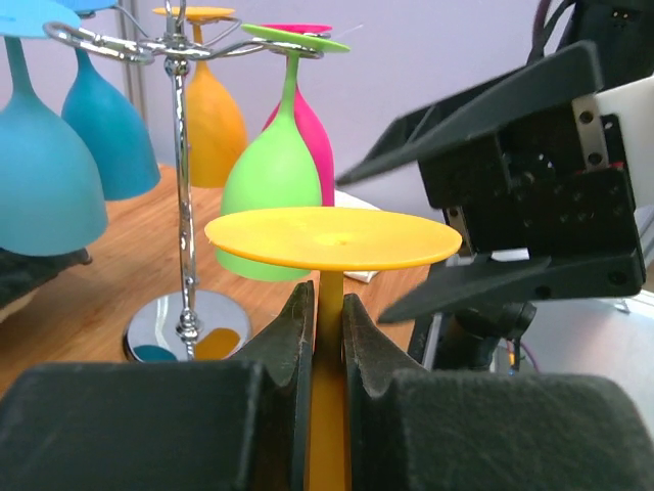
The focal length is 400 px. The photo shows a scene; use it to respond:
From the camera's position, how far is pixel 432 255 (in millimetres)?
103

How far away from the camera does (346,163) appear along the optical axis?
2.572ft

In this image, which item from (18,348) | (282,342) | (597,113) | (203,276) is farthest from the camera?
(203,276)

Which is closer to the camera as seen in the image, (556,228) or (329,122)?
(556,228)

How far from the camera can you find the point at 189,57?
29.0cm

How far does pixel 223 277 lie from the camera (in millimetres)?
582

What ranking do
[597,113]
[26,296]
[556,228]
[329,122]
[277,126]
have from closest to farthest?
[597,113] < [556,228] < [277,126] < [26,296] < [329,122]

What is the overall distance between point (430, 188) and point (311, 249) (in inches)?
5.95

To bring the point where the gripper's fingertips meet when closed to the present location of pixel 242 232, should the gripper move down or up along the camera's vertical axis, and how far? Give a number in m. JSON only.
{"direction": "up", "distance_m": 0.023}

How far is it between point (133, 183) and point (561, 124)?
0.372 meters

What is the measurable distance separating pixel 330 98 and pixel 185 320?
1.590 ft

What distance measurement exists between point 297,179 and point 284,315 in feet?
0.628

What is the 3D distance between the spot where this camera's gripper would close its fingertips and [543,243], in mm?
127

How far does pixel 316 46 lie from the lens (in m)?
0.249

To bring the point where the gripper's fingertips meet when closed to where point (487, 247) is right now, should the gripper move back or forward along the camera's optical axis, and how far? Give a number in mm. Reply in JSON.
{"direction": "forward", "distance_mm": 86}

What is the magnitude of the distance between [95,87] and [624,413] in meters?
0.431

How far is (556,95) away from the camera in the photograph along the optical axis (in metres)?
0.169

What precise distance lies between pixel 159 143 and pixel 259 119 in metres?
0.280

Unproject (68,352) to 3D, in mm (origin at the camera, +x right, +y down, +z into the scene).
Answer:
(-292, 114, 436)

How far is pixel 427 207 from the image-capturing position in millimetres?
771

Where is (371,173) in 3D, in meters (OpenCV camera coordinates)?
(0.017, -0.034, 0.182)

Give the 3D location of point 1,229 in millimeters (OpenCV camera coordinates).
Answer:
(-249, -15, 296)

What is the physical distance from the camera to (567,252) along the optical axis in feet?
0.664

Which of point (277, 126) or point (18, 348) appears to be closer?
point (277, 126)

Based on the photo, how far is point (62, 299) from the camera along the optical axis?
19.56 inches

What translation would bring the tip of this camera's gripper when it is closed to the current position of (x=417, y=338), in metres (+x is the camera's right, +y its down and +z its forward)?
(0.116, 0.103, 0.396)

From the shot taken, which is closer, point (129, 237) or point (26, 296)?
point (26, 296)
